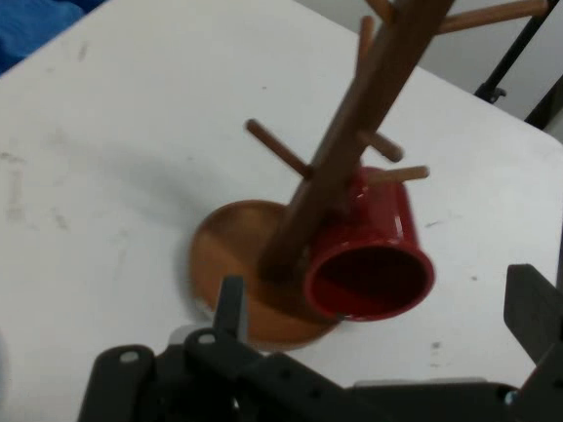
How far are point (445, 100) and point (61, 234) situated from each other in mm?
531

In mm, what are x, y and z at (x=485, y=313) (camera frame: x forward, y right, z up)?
(575, 197, -99)

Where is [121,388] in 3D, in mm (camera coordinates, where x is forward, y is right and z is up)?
(118, -32, -36)

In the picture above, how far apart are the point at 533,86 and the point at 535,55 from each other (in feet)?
0.239

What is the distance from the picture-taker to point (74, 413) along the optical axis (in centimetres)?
40.0

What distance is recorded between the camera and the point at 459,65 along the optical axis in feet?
3.975

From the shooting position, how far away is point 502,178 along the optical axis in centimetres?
72.6

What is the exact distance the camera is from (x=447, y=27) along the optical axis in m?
0.323

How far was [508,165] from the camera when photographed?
2.460 feet

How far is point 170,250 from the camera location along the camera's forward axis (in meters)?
0.504

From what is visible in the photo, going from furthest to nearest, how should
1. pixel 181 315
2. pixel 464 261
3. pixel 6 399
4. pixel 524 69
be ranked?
1. pixel 524 69
2. pixel 464 261
3. pixel 181 315
4. pixel 6 399

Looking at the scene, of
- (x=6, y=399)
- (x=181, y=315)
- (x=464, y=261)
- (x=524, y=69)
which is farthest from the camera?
(x=524, y=69)

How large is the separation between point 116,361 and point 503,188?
66.2 cm

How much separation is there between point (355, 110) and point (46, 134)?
318 mm

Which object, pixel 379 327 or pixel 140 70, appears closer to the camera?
pixel 379 327

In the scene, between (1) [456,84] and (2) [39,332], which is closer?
(2) [39,332]

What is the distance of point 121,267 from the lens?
48.1 cm

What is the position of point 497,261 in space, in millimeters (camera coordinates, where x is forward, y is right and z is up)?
(628, 227, -54)

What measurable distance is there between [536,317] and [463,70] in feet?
3.748

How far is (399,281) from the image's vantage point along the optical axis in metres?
0.466

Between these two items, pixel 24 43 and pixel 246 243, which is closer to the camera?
pixel 246 243

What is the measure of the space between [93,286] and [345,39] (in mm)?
509

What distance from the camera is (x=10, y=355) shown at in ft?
1.359
